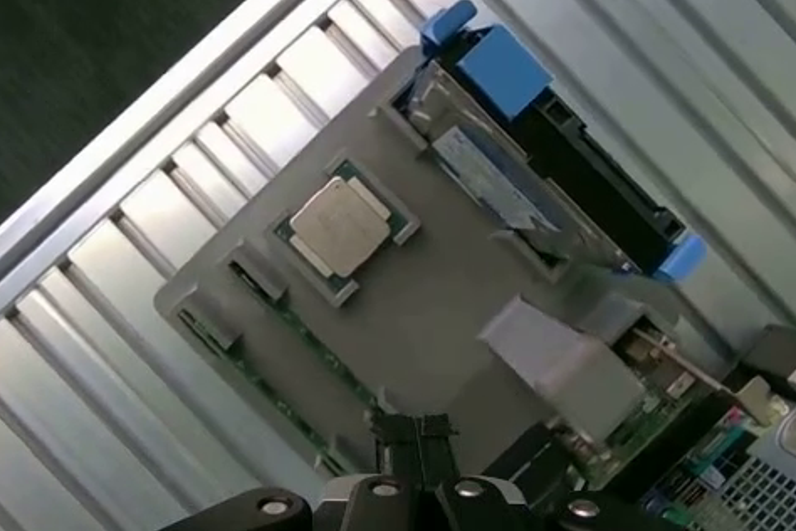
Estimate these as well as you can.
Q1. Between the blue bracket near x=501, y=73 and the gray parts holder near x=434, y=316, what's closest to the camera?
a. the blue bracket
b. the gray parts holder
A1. a. the blue bracket

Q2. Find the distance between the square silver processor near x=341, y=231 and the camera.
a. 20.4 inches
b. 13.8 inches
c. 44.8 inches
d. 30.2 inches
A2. b. 13.8 inches

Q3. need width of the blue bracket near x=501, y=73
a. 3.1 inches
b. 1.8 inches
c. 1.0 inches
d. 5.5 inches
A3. c. 1.0 inches

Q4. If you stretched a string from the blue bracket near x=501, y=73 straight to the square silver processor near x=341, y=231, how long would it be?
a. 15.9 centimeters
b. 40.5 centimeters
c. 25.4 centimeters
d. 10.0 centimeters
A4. a. 15.9 centimeters

